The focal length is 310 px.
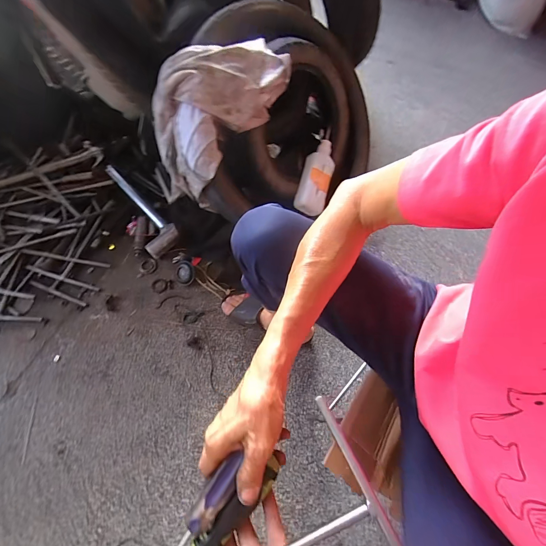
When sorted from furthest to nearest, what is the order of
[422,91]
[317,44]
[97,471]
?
[422,91] > [317,44] > [97,471]

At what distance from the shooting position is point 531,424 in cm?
24.1

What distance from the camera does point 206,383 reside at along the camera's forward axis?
709 mm

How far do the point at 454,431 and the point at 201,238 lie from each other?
674mm

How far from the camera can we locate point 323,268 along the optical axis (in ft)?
1.045

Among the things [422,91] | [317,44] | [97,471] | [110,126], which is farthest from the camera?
[422,91]

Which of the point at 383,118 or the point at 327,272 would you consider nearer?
the point at 327,272

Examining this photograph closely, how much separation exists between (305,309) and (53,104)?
101.4 centimetres

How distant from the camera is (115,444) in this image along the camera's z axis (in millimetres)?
649

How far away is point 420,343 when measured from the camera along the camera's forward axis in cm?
41.3

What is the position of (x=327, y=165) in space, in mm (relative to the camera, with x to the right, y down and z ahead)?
(151, -296, 848)

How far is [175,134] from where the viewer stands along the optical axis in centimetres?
65.8

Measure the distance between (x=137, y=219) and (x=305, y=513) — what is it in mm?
813

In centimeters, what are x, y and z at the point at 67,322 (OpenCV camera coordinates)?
(-50.2, 12.1, 75.3)

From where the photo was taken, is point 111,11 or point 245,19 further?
point 245,19

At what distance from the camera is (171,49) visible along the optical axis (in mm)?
637

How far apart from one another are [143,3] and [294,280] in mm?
712

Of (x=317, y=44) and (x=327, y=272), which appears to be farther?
(x=317, y=44)

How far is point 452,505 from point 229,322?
0.538m

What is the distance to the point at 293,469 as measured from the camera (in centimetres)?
64.8

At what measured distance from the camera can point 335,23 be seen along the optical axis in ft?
3.145

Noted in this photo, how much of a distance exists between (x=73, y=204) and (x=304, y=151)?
0.683m

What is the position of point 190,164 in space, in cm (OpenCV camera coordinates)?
(-17.4, -22.9, 65.2)
